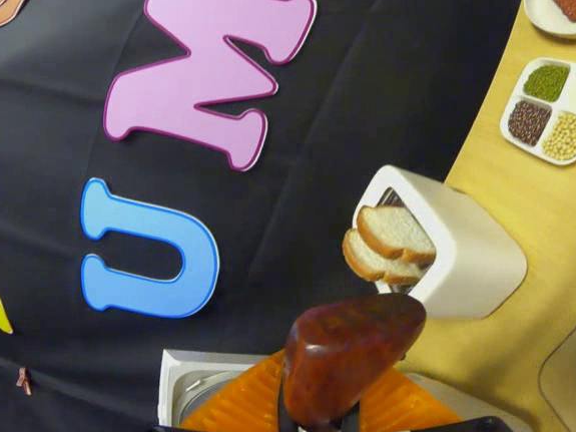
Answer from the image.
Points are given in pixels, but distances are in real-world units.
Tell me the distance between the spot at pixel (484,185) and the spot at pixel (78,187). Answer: About 701mm.
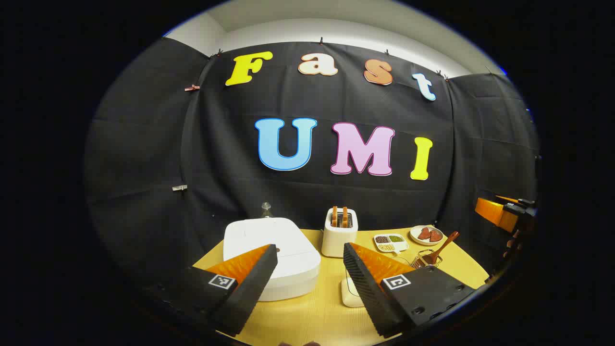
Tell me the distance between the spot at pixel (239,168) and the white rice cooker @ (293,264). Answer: About 659mm.
